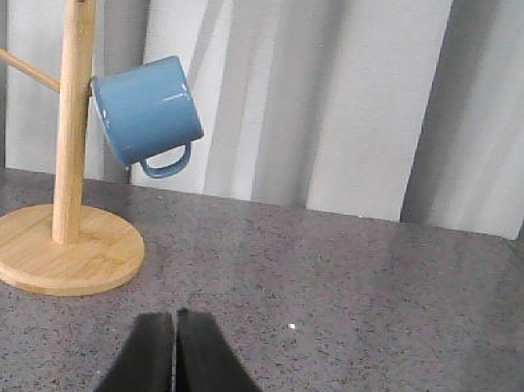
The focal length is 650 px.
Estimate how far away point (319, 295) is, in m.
0.531
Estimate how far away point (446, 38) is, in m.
0.606
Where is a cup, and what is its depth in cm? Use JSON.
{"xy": [144, 103], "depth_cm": 46.5}
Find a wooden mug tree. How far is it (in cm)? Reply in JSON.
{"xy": [64, 247], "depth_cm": 52.6}
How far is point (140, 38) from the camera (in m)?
0.645
